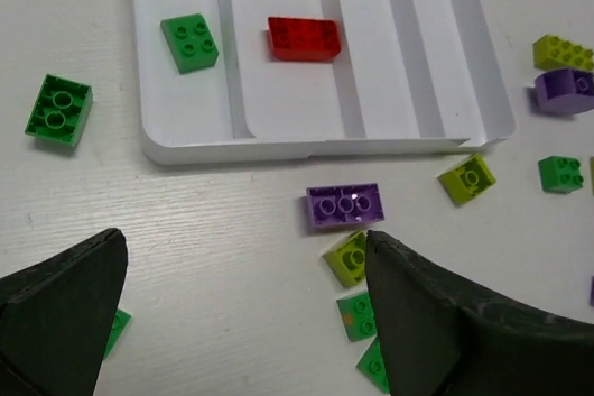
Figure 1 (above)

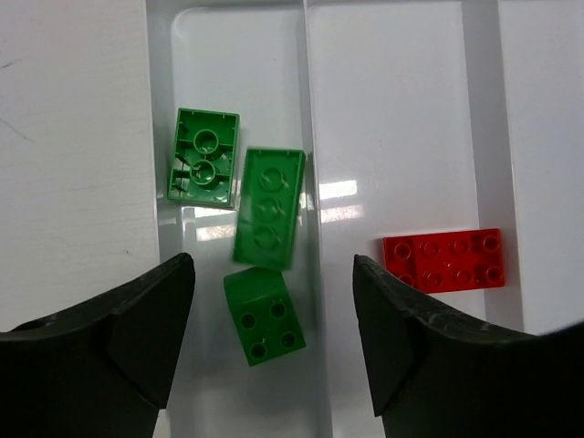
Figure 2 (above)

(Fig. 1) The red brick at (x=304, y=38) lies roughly 27.5 centimeters from the fingertips.
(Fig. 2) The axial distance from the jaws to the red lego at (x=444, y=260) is 2.2 centimeters.
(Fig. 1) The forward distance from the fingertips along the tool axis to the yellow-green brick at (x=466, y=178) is 17.8 centimeters.
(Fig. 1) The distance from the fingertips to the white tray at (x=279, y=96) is 25.3 centimeters.
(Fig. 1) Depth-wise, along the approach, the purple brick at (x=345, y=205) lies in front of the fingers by 13.6 centimeters.
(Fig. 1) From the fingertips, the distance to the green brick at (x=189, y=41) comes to 24.8 centimeters.
